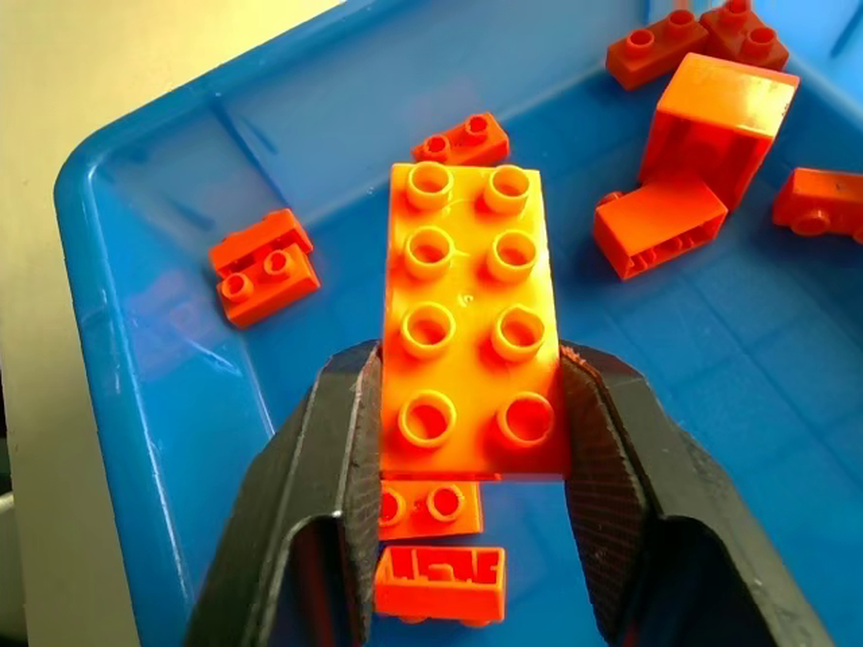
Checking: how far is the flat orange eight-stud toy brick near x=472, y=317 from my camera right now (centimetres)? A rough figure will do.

About 9 centimetres

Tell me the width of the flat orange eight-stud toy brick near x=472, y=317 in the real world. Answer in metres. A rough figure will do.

About 0.03 metres

